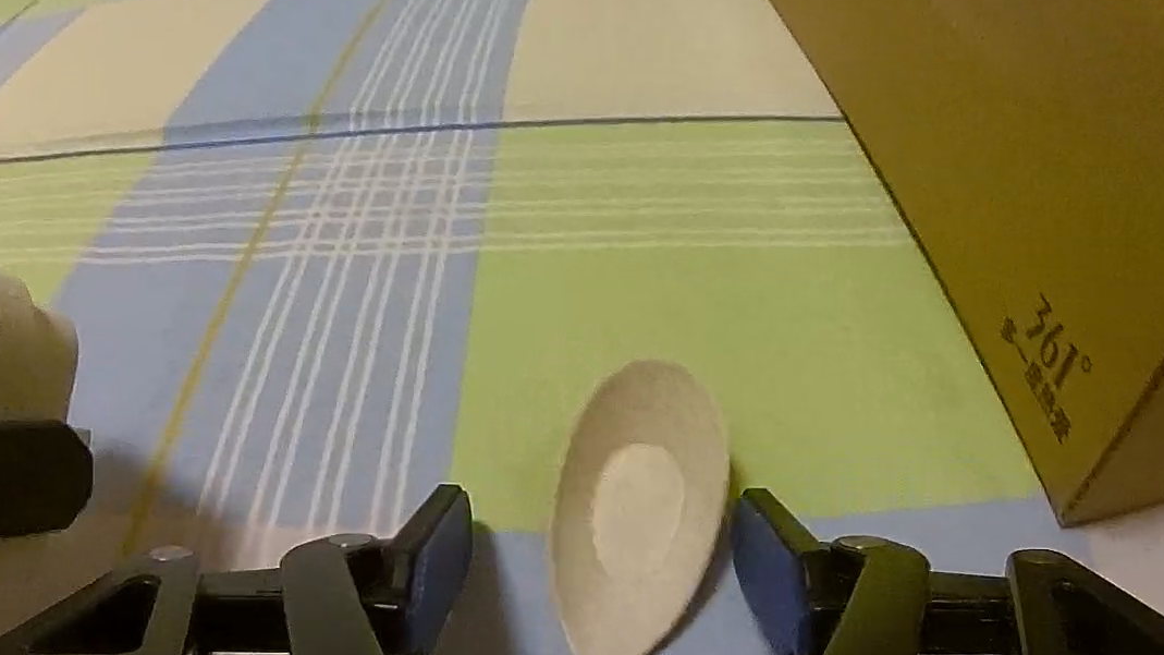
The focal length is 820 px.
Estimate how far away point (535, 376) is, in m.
0.206
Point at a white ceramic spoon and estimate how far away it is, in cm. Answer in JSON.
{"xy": [645, 506], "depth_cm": 15.0}
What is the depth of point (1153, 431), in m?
0.142
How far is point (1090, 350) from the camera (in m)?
0.152
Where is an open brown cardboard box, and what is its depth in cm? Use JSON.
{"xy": [1038, 100], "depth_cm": 16.3}
